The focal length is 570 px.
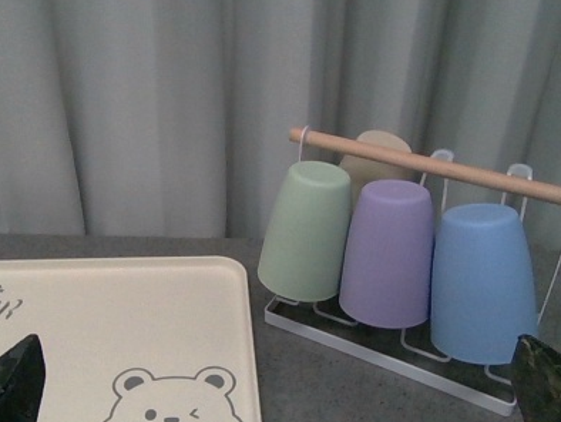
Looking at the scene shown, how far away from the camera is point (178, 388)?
0.48 m

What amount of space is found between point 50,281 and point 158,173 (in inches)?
6.79

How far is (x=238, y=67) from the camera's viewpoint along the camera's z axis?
624 mm

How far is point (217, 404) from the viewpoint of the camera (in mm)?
465

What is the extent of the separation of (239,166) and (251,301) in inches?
6.71

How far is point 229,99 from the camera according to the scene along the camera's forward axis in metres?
0.64

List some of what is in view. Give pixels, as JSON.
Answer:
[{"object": "bear tray", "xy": [49, 358]}]

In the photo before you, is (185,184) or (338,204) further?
(185,184)

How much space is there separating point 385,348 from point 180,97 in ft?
1.08

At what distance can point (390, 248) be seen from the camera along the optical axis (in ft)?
1.50

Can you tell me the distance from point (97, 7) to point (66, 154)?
17.1cm

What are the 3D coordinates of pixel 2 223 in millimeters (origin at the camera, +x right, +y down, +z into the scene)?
(-349, 15, 678)

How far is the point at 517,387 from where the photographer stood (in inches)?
4.08

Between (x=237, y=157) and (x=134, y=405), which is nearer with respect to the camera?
(x=134, y=405)

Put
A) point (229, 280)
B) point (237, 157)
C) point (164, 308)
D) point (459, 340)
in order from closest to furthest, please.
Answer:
point (459, 340) → point (164, 308) → point (229, 280) → point (237, 157)

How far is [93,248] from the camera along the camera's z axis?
2.177ft

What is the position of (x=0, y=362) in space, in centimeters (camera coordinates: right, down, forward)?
(-4.4, 2.4, 8.5)

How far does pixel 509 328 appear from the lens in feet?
1.44
